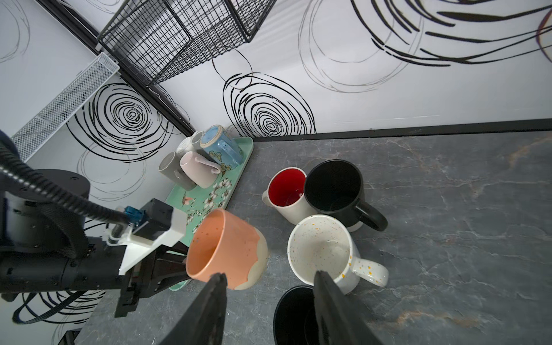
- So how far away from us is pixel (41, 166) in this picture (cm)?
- Depth: 54.7cm.
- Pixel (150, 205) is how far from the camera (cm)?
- About 20.5cm from the camera.
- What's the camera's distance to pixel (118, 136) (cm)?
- 67.8cm or so.
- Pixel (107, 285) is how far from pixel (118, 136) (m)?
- About 0.613m apart.
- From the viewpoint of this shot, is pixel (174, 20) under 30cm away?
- Nope
